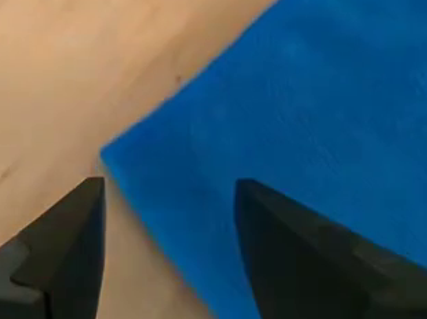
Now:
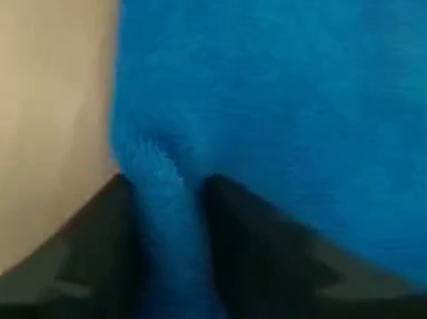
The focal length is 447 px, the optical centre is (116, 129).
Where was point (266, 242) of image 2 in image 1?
on the gripper
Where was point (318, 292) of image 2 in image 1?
on the gripper
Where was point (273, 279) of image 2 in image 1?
on the gripper
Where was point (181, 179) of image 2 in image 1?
moved
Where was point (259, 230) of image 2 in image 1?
on the gripper
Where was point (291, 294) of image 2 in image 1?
on the gripper
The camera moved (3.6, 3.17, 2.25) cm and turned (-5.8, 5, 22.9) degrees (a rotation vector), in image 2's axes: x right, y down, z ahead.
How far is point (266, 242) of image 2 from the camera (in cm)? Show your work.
Match in image 1: it moves with the camera, so can't triangulate
Estimated depth ≈ 7.2 cm
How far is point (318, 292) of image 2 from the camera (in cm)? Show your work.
Match in image 1: it moves with the camera, so can't triangulate
Estimated depth ≈ 5.7 cm
